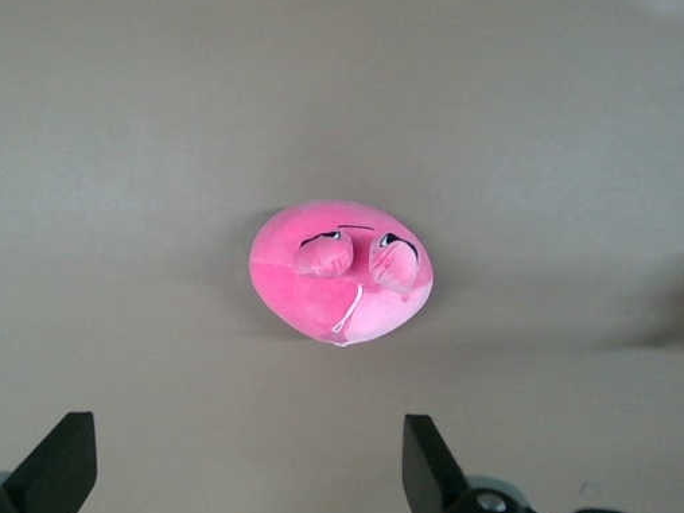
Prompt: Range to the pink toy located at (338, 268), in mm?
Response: Roughly 441 mm.

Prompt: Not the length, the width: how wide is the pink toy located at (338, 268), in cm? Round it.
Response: That'd be about 17 cm.

